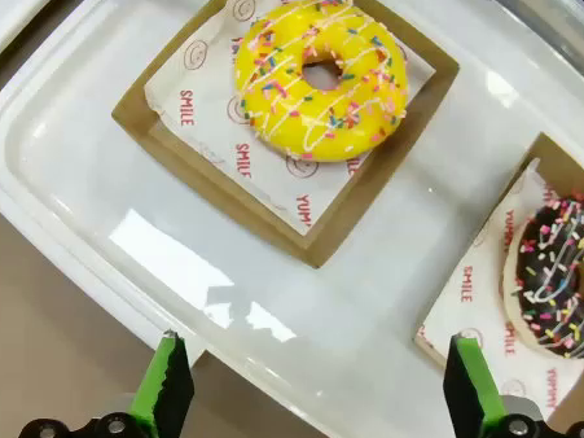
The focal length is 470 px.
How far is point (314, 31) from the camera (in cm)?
23.4
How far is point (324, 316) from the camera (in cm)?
24.3
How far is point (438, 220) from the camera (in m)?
0.259
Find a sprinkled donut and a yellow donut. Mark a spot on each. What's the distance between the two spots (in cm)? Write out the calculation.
Sprinkled donut: at (569, 267), depth ≈ 22.3 cm
Yellow donut: at (324, 126), depth ≈ 22.5 cm
Gap in the image plane ≈ 15.2 cm
Depth gap = 22.5 - 22.3 = 0.2 cm
Straight-line distance = sqrt(gap in the image plane^2 + depth gap^2) = sqrt(15.2^2 + 0.2^2) = 15.2 cm
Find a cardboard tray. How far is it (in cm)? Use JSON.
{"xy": [134, 115], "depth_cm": 23.0}
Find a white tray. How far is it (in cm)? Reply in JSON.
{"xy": [321, 338], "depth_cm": 24.1}
